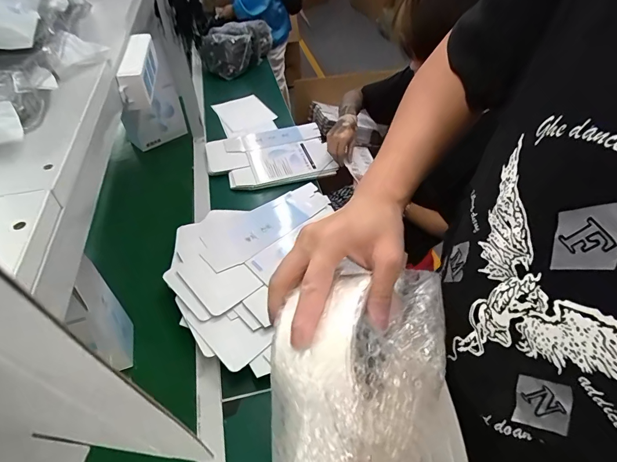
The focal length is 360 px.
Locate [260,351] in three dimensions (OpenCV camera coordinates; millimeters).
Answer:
(-82, 207, 621)

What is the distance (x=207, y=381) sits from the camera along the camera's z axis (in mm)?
606

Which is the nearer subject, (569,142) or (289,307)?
(569,142)

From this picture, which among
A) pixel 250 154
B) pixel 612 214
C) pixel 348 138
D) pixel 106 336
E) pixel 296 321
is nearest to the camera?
pixel 612 214

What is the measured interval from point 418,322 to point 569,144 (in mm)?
177

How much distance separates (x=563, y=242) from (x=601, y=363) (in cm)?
7.1

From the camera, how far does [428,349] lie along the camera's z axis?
12.05 inches

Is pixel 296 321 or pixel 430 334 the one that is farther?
pixel 430 334

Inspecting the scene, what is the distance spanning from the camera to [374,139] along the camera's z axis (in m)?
1.74

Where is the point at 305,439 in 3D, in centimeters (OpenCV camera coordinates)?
(-0.2, 14.6, 25.3)

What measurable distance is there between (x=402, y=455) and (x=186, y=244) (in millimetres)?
618

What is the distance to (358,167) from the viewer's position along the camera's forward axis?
3.236ft

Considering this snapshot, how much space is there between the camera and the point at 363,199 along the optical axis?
34.5 cm

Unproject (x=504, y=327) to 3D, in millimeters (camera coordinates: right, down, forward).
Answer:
(146, 73, 270)

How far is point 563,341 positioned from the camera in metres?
0.23

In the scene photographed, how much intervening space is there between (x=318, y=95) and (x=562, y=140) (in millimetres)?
1680

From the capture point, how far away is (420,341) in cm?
31.0

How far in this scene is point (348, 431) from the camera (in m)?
0.25

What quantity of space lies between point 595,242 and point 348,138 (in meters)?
0.79

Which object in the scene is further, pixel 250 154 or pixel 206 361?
pixel 250 154

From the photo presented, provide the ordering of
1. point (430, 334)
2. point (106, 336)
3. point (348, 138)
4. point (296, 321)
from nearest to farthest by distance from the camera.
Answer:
point (296, 321) → point (430, 334) → point (106, 336) → point (348, 138)

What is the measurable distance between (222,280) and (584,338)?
1.958ft

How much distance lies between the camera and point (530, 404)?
256 millimetres
